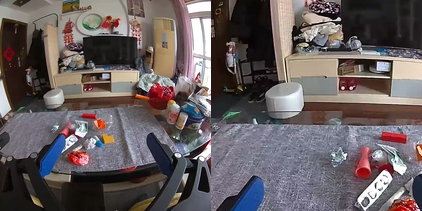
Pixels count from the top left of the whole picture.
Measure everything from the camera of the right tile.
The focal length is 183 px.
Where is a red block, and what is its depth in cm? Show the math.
Pixel: (393, 137)
Opposite edges: (381, 135), (407, 139)
Span in the image = √((407 − 381)² + (139 − 135)²) = 26 px
Real span ≈ 8.0 cm
Depth = focal length × real span ÷ span in the image = 183 × 8.0 ÷ 26 = 56.3 cm
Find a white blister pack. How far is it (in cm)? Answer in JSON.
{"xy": [374, 190], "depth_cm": 35.5}
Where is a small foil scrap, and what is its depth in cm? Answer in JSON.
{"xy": [339, 156], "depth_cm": 46.5}
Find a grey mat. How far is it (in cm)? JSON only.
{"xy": [279, 172], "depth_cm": 43.2}
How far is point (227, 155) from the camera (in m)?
0.479
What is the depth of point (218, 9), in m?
1.662
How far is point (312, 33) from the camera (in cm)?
167.6
